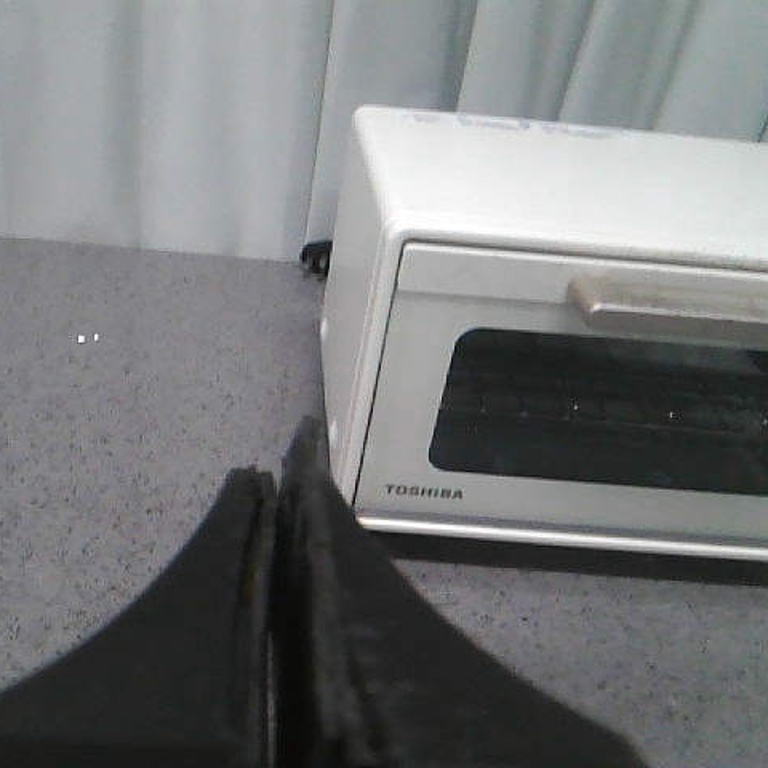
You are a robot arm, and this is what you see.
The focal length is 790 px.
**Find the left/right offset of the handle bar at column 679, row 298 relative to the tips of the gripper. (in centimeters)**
16.5 centimeters to the right

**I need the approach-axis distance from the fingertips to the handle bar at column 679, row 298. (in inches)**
~8.5 inches

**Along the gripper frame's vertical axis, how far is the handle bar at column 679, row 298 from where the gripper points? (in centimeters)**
2.2 centimeters down

